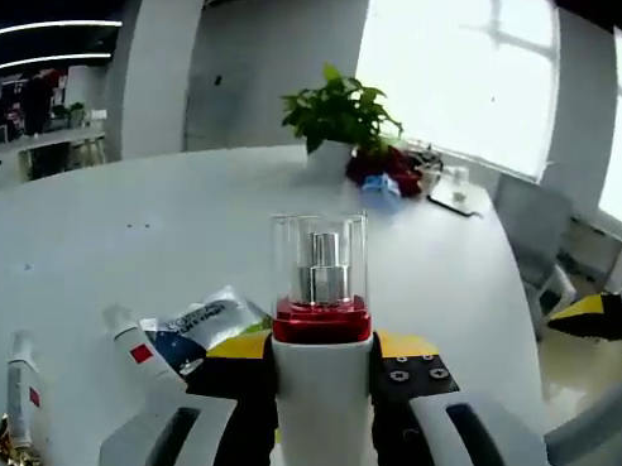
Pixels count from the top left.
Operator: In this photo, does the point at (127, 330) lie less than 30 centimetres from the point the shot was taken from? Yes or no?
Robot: yes
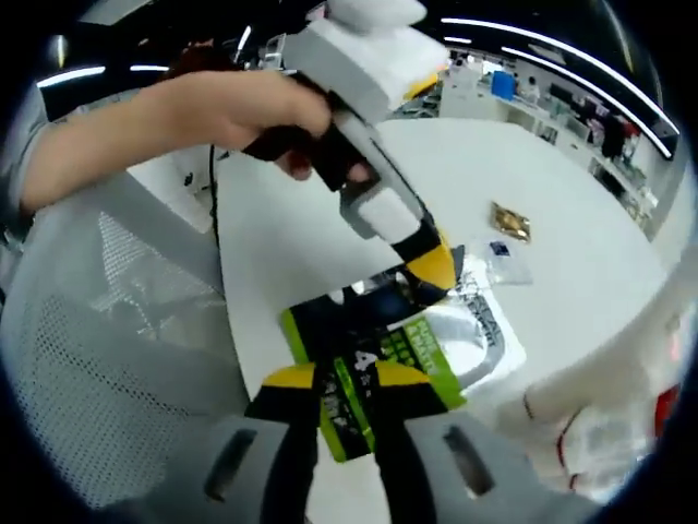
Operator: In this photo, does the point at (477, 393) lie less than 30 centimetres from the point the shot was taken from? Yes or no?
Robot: yes
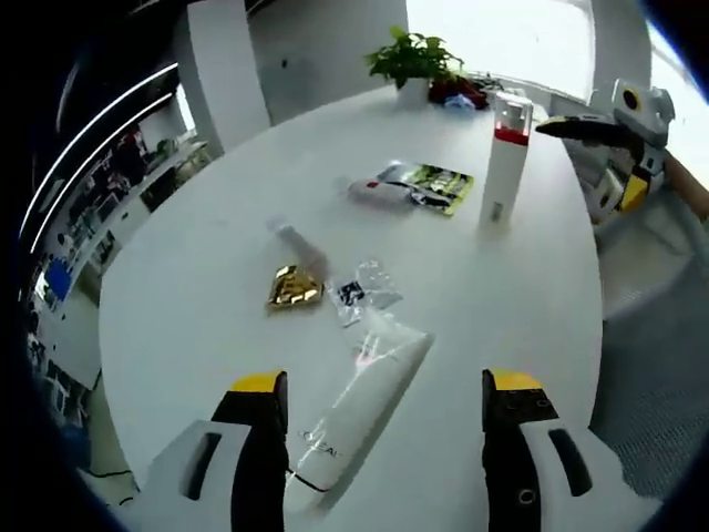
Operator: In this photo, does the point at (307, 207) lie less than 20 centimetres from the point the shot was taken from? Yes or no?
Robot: no
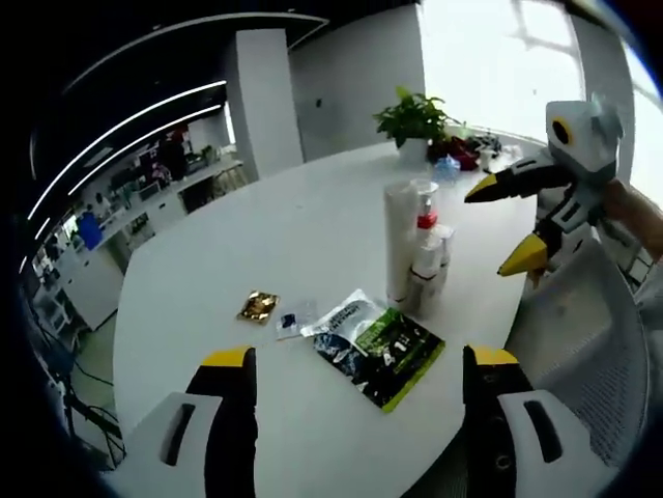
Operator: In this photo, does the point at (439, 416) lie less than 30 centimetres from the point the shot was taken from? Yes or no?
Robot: yes
